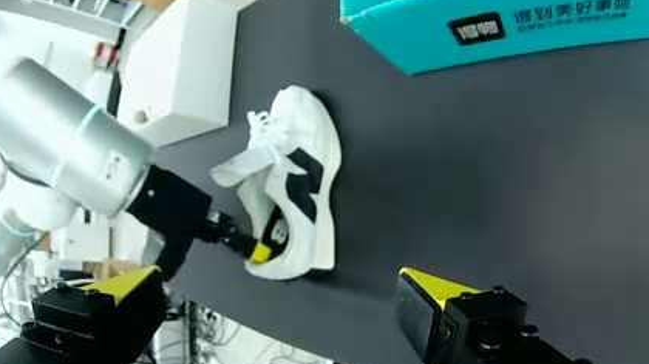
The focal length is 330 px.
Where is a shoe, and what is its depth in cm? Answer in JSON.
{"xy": [288, 165], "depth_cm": 43.7}
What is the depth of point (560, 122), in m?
0.263
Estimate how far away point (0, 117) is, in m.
0.219
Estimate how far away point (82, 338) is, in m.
0.060
